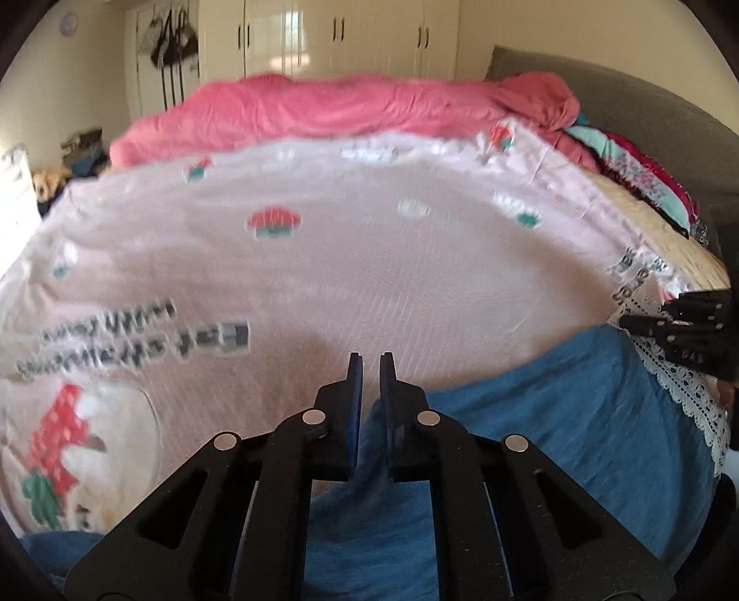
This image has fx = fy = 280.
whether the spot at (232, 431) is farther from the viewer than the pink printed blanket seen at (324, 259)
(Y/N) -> N
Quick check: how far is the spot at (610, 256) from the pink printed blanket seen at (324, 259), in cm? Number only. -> 34.8
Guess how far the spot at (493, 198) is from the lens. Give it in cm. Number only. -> 34.5
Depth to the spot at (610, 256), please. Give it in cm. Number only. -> 26.4
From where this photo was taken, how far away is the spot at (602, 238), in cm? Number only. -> 28.5
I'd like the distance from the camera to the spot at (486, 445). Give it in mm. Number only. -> 67
